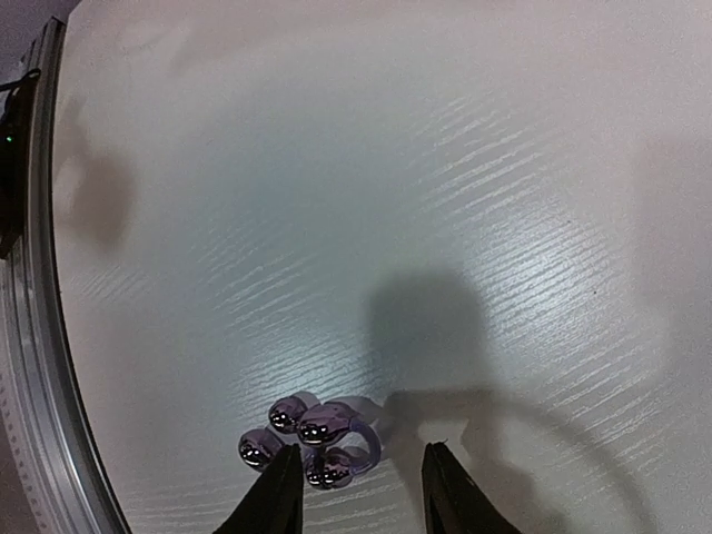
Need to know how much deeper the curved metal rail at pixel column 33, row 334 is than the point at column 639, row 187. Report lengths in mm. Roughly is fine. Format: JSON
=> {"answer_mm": 103}
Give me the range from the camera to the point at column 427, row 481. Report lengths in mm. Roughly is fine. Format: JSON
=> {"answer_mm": 91}
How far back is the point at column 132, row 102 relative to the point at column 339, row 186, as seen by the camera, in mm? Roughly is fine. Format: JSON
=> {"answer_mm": 54}
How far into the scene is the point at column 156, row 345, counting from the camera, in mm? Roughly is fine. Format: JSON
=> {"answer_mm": 154}
